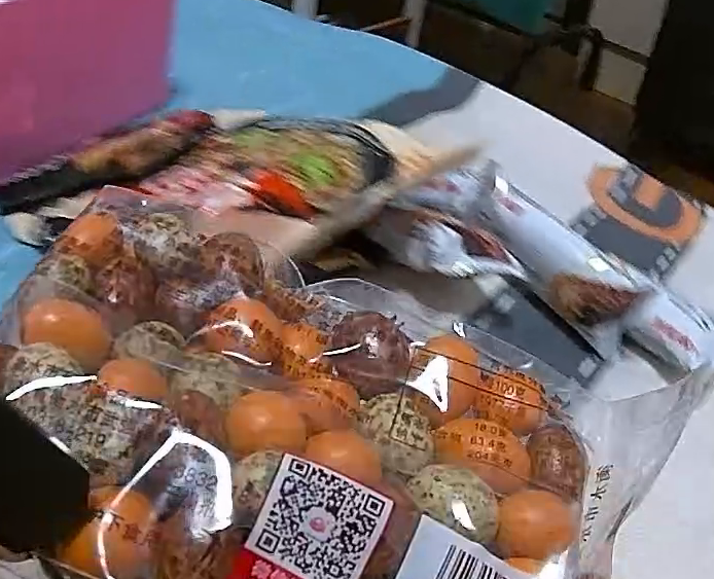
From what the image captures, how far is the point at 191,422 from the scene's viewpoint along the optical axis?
0.416 feet

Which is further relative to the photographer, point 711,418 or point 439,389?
point 711,418

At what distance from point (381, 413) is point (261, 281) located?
4.4 cm

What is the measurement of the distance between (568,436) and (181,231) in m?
0.094

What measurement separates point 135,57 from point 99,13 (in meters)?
0.044

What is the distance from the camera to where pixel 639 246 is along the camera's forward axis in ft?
1.256

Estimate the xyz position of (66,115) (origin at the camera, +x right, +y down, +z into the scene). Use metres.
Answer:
(-0.161, -0.102, 0.405)

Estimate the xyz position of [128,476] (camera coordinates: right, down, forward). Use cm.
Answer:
(-3.6, 2.9, 11.5)

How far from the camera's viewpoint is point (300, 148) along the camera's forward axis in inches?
11.95

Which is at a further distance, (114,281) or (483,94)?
(483,94)

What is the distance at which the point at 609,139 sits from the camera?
1.435 m

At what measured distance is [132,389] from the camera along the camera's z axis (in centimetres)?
12.9

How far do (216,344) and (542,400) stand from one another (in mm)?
67

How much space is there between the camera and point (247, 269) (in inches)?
6.63

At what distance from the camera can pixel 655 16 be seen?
1.450 meters

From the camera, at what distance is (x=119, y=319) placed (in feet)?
0.485

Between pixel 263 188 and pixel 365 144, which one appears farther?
pixel 365 144

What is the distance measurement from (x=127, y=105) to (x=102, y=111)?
20mm

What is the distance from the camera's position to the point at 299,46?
0.541 metres

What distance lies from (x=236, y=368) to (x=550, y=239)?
7.97 inches

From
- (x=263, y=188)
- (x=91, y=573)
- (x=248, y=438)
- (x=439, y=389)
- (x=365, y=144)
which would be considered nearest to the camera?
(x=91, y=573)

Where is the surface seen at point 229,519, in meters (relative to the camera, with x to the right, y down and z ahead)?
(-0.020, 0.036, 0.115)

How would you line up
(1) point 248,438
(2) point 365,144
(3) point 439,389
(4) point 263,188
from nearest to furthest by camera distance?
1. (1) point 248,438
2. (3) point 439,389
3. (4) point 263,188
4. (2) point 365,144
